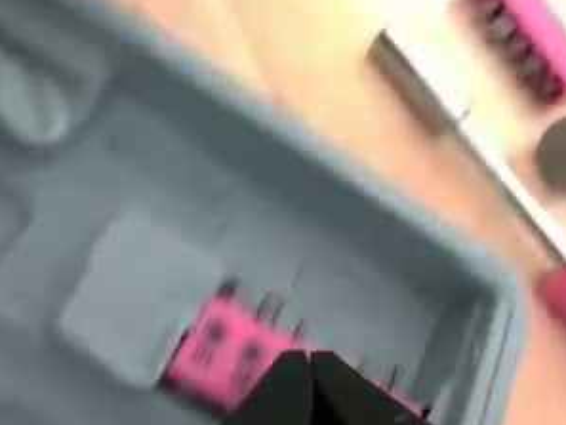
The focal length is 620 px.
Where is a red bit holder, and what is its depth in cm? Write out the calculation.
Position in the image: (523, 27)
Endpoints: (502, 48), (554, 14)
Apparent span = √((554 - 502)² + (48 - 14)²) = 62 px
Real span ≈ 1.9 cm
Depth = focal length × real span / apparent span = 620 × 1.9 / 62 = 19.0 cm
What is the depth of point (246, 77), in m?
0.162
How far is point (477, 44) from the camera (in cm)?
19.6
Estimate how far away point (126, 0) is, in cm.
15.7
